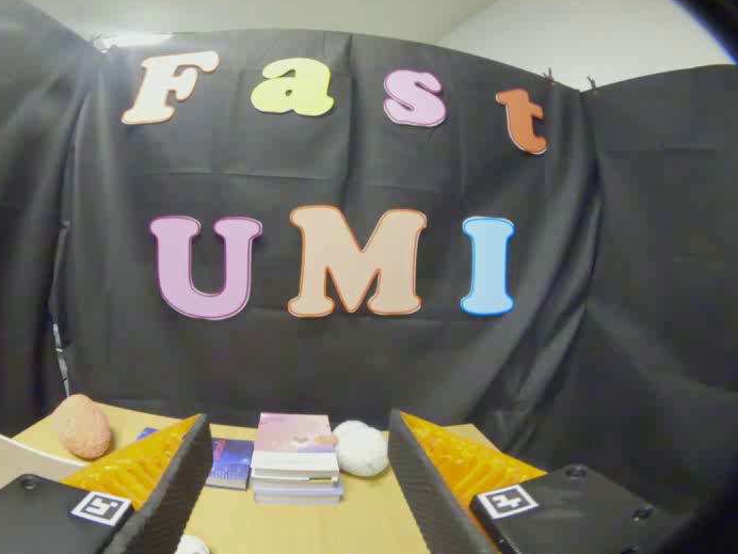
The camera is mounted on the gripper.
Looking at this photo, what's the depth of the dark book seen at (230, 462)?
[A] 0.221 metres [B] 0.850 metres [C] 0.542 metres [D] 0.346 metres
C
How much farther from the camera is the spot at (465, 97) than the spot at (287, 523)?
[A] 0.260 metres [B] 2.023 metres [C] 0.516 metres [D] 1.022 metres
C
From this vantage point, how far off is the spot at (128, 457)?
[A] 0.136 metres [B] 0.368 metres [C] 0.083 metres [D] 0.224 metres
C
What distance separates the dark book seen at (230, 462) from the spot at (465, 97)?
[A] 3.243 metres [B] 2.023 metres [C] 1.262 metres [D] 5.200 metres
C
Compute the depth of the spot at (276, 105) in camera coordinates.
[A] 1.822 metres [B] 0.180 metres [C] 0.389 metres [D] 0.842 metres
D
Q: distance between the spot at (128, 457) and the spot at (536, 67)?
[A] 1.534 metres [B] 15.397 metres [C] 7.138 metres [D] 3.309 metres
A
